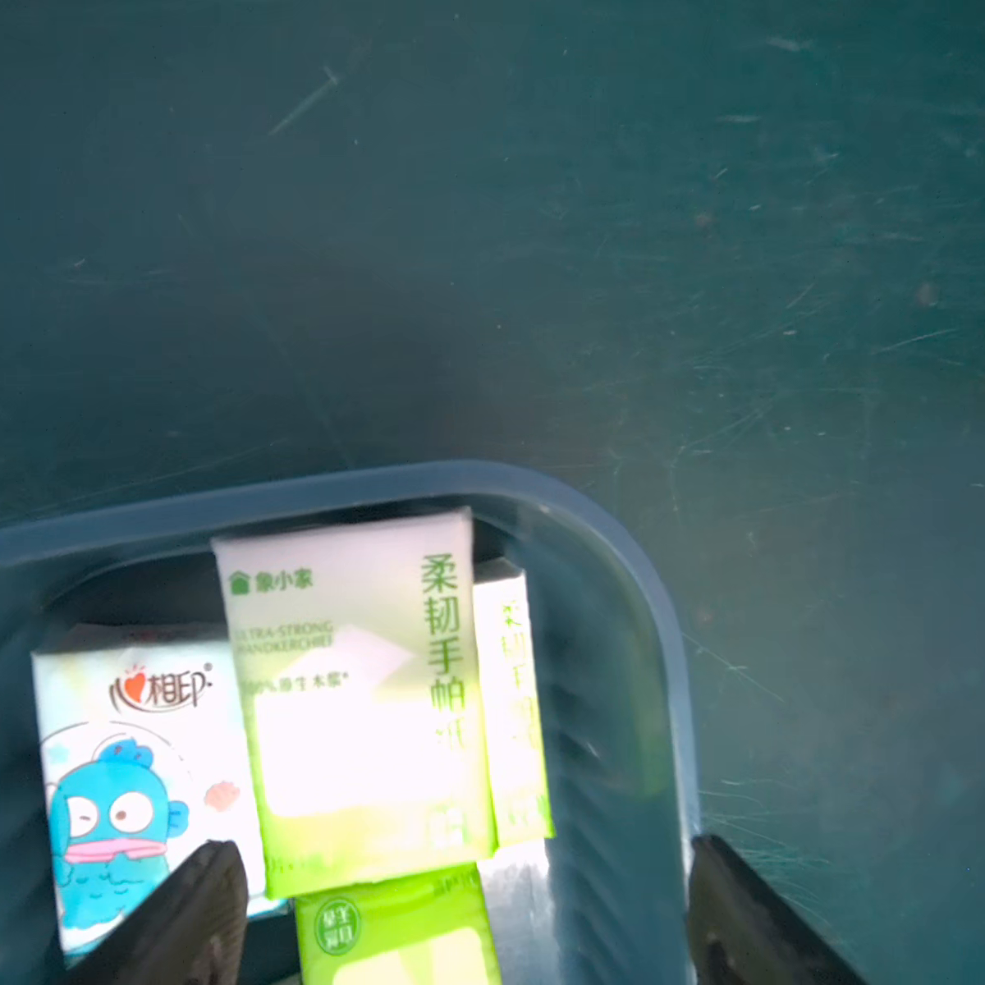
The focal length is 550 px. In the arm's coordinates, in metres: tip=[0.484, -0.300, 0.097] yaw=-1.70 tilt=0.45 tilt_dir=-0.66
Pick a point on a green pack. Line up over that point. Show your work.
Green pack: at (355, 698)
Spot straight below the gripper: (440, 771)
Error right in the picture: about -0.017 m
Error up in the picture: about 0.016 m
Picture right, in the arm's axes = (cos(yaw), sin(yaw)) = (cos(-1.70), sin(-1.70)) = (-0.129, -0.992)
Picture up, in the arm's axes = (-sin(yaw), cos(yaw)) = (0.992, -0.129)
Move = error right * picture right + error up * picture up = -0.017 * (-0.129, -0.992) + 0.016 * (0.992, -0.129) = (0.018, 0.015) m
New position = tip + move = (0.484, -0.300) + (0.018, 0.015) = (0.502, -0.285) m
Length of the move = sqrt(0.018^2 + 0.015^2) = 0.023 m
Lined up to begin with (within 0.02 m)? 0.023 >= 0.02, so no
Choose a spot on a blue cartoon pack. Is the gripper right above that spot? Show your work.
Blue cartoon pack: at (125, 767)
Spot straight below the gripper: (440, 771)
Error right in the picture: about -0.071 m
Error up in the picture: about -0.006 m
Picture right, in the arm's axes = (cos(yaw), sin(yaw)) = (cos(-1.70), sin(-1.70)) = (-0.129, -0.992)
Picture up, in the arm's axes = (-sin(yaw), cos(yaw)) = (0.992, -0.129)
Move = error right * picture right + error up * picture up = -0.071 * (-0.129, -0.992) + (-0.006) * (0.992, -0.129) = (0.003, 0.071) m
New position = tip + move = (0.484, -0.300) + (0.003, 0.071) = (0.487, -0.229) m
Length of the move = sqrt(0.003^2 + 0.071^2) = 0.071 m
Lined up (within 0.02 m)? 0.071 >= 0.02, so no
